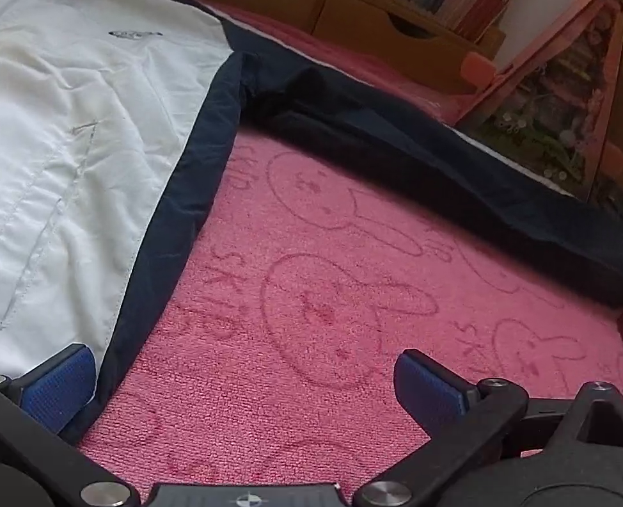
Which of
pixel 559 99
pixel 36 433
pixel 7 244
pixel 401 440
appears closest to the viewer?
pixel 36 433

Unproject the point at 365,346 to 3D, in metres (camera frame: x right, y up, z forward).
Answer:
(0.025, -0.041, 0.211)

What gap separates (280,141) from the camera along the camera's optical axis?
1.054 ft

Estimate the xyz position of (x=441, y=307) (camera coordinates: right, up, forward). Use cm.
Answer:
(7.2, -3.0, 25.7)

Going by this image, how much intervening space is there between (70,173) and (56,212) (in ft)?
0.105

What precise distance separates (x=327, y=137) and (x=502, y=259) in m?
0.155

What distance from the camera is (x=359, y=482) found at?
0.519 ft

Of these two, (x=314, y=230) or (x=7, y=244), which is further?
(x=314, y=230)

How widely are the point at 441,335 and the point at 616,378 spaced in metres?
0.168

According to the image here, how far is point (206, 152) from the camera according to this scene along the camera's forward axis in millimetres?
235

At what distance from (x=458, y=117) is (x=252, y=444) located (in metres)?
0.455

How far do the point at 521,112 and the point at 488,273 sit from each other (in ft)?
0.830

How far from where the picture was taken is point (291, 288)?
219mm

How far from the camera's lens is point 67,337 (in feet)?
0.460

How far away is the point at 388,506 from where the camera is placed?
0.057 metres

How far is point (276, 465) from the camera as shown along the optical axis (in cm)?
15.1

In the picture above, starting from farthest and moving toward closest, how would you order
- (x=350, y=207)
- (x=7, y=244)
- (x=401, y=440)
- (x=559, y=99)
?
(x=559, y=99) → (x=350, y=207) → (x=401, y=440) → (x=7, y=244)

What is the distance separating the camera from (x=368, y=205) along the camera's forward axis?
30.7 cm

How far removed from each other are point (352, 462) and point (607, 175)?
481 mm

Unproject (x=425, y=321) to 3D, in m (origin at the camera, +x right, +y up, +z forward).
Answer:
(0.059, -0.035, 0.243)

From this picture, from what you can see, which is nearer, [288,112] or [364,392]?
[364,392]

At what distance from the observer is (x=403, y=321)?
23.5 cm

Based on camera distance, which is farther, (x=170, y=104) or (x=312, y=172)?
(x=312, y=172)
